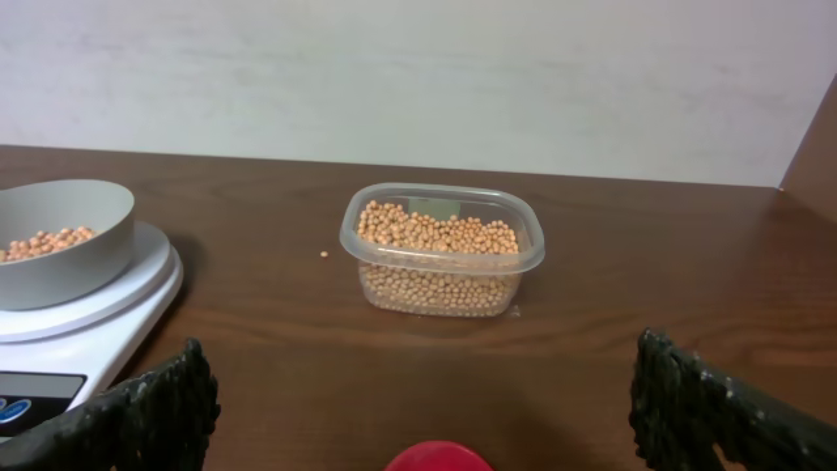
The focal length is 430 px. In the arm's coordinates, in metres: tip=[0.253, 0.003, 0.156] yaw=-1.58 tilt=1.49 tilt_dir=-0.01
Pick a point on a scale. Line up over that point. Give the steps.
Scale: pixel (71, 340)
Spot straight below the gripper: below the image
Error right in the image ≈ -0.224 m
Error up in the image ≈ 0.141 m
Image right, in the arm's axes = (cos(yaw), sin(yaw)) = (cos(-1.58), sin(-1.58)) = (-0.009, -1.000)
Image up, in the arm's axes = (-sin(yaw), cos(yaw)) = (1.000, -0.009)
Move = error right * image right + error up * image up = -0.224 * (-0.009, -1.000) + 0.141 * (1.000, -0.009) = (0.143, 0.223) m
Goal = tip + move = (0.253, 0.003) + (0.143, 0.223) = (0.396, 0.226) m
Distance to move = sqrt(0.143^2 + 0.223^2) = 0.265 m
Lined up before moving (within 0.02 m)? 0.265 >= 0.02, so no
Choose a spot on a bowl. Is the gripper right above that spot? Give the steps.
Bowl: pixel (56, 276)
Spot straight below the gripper: below the image
Error right in the image ≈ -0.222 m
Error up in the image ≈ 0.149 m
Image right, in the arm's axes = (cos(yaw), sin(yaw)) = (cos(-1.58), sin(-1.58)) = (-0.009, -1.000)
Image up, in the arm's axes = (-sin(yaw), cos(yaw)) = (1.000, -0.009)
Move = error right * image right + error up * image up = -0.222 * (-0.009, -1.000) + 0.149 * (1.000, -0.009) = (0.151, 0.221) m
Goal = tip + move = (0.253, 0.003) + (0.151, 0.221) = (0.404, 0.224) m
Distance to move = sqrt(0.151^2 + 0.221^2) = 0.268 m
Lined up (within 0.02 m)? 0.268 >= 0.02, so no
